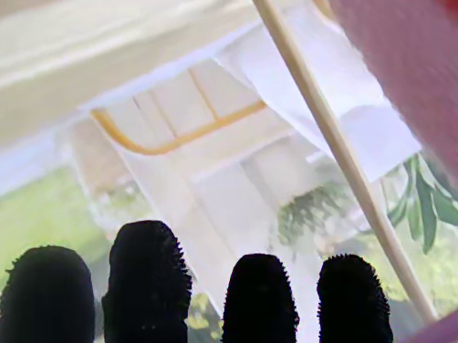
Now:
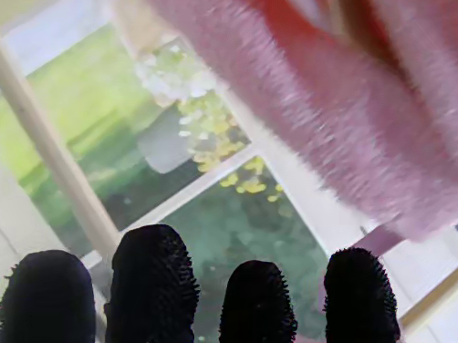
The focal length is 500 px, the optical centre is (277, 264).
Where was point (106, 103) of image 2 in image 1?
[56, 236]
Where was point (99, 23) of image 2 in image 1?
[58, 163]
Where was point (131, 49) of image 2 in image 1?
[87, 188]
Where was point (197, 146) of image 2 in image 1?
hidden
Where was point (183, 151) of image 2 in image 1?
hidden
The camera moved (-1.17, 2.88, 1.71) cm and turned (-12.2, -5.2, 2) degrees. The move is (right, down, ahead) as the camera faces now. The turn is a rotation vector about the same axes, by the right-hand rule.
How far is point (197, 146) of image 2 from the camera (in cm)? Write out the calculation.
Same point in image 1: hidden, so can't triangulate
Depth ≈ 49.9 cm
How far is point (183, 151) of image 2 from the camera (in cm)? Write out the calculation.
Same point in image 1: hidden, so can't triangulate
Depth ≈ 49.8 cm
